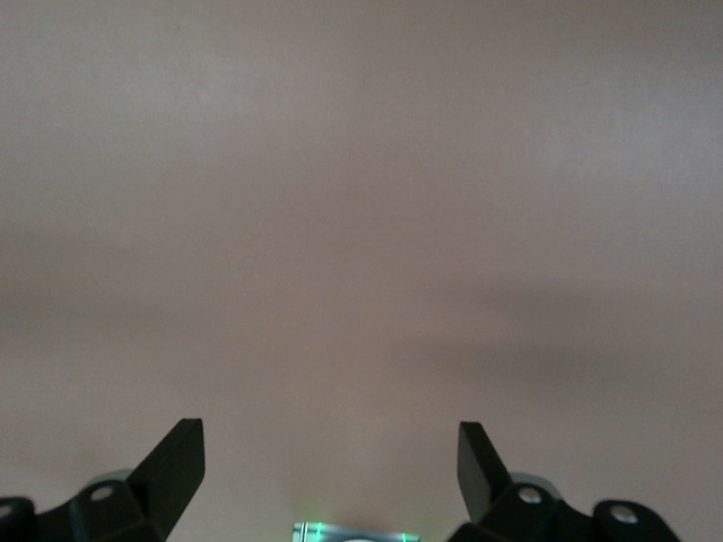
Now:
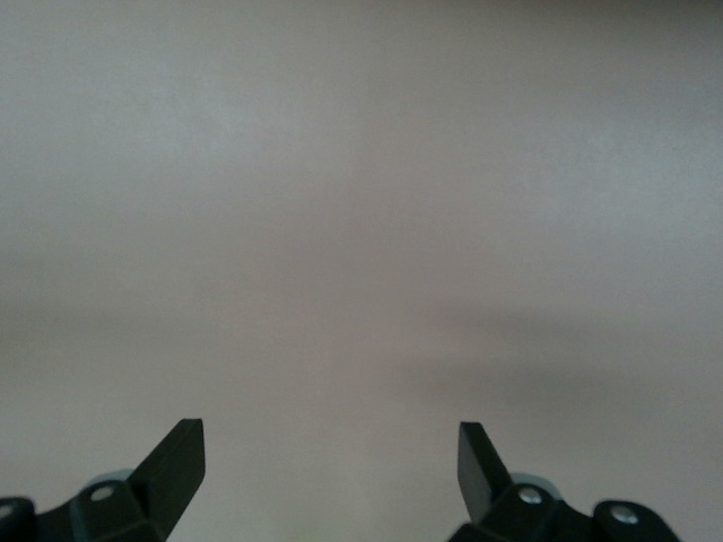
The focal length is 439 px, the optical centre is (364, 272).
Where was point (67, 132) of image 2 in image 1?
[54, 86]
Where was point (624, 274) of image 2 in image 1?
[627, 223]
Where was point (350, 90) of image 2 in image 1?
[344, 35]
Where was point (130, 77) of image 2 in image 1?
[115, 26]
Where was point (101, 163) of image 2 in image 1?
[91, 118]
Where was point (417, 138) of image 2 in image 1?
[414, 84]
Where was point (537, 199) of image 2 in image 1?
[538, 146]
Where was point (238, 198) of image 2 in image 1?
[233, 151]
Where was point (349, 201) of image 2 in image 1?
[346, 152]
